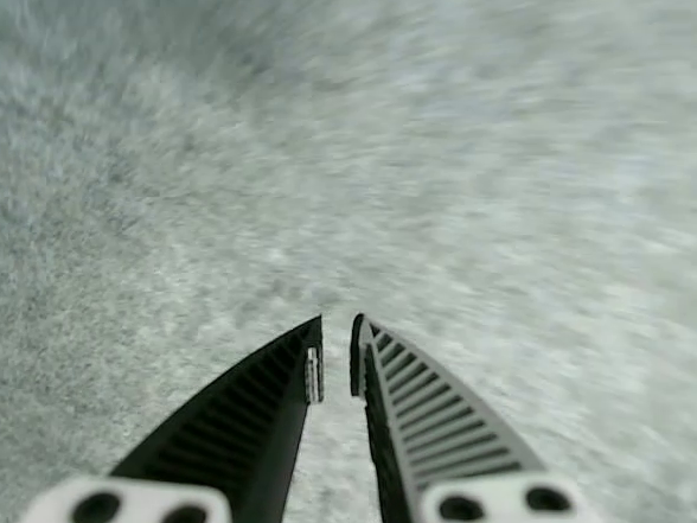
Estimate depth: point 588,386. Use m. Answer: Approximately 0.206 m
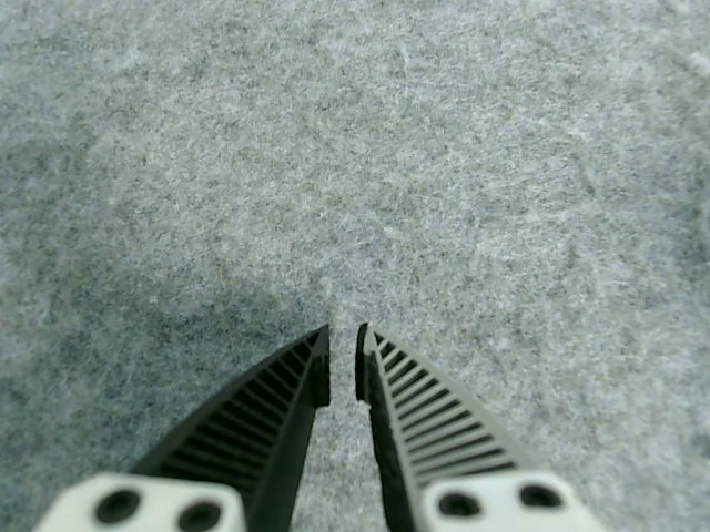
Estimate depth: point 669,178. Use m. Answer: Approximately 0.158 m
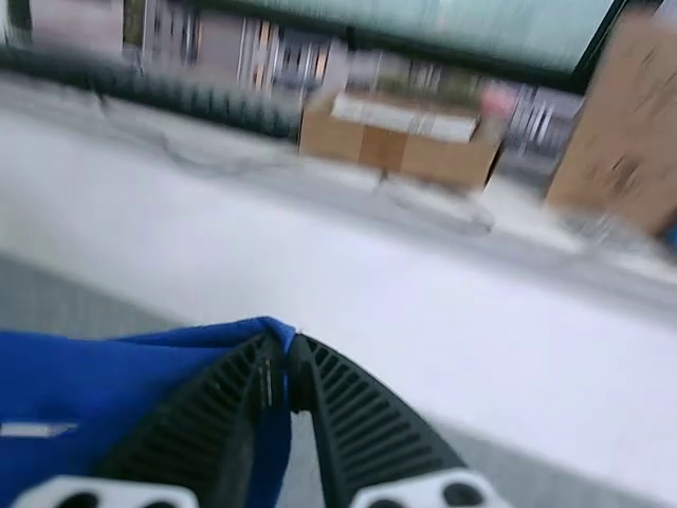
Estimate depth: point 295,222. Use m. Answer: Approximately 0.495 m
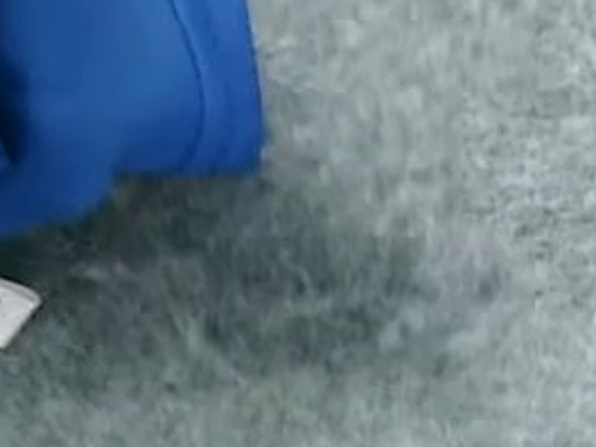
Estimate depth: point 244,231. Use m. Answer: Approximately 0.162 m
